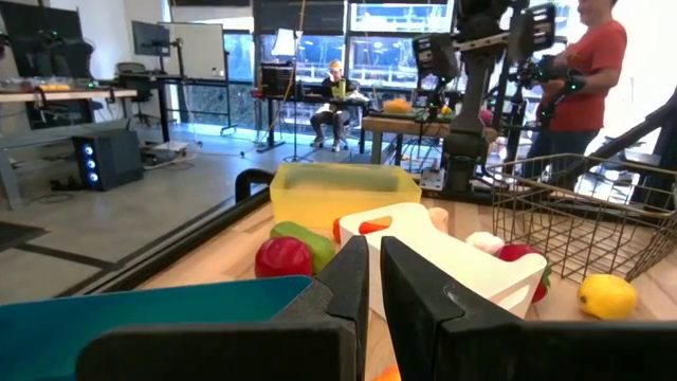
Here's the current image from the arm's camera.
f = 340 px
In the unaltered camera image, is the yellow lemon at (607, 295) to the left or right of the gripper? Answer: Right
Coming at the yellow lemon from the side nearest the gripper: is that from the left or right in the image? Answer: Left
